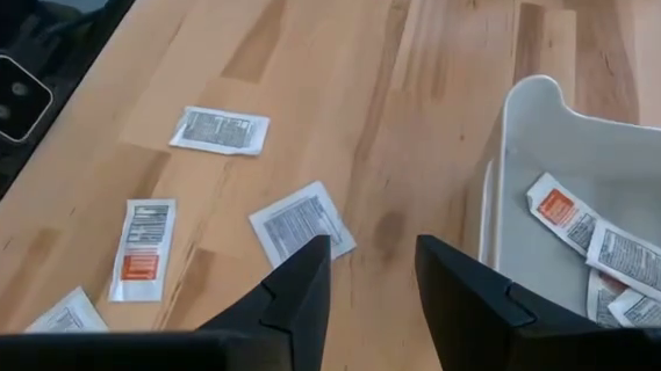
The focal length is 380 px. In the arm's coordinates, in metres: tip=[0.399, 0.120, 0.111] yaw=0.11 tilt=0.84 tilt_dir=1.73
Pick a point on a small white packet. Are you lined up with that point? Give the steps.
Small white packet: at (143, 252)
Going straight down, the gripper lands at: (371, 312)
Offset right in the image: about -0.138 m
Offset up in the image: about 0.034 m
Image right, in the arm's axes = (cos(yaw), sin(yaw)) = (cos(0.11), sin(0.11)) = (0.994, 0.110)
Image up, in the arm's axes = (-sin(yaw), cos(yaw)) = (-0.110, 0.994)
Move = offset right * image right + offset up * image up = -0.138 * (0.994, 0.110) + 0.034 * (-0.110, 0.994) = (-0.141, 0.019) m
New position = tip + move = (0.399, 0.120) + (-0.141, 0.019) = (0.258, 0.139) m
Length of the move = sqrt((-0.141)^2 + 0.019^2) = 0.142 m
Lined up (within 0.02 m)? 0.142 >= 0.02, so no
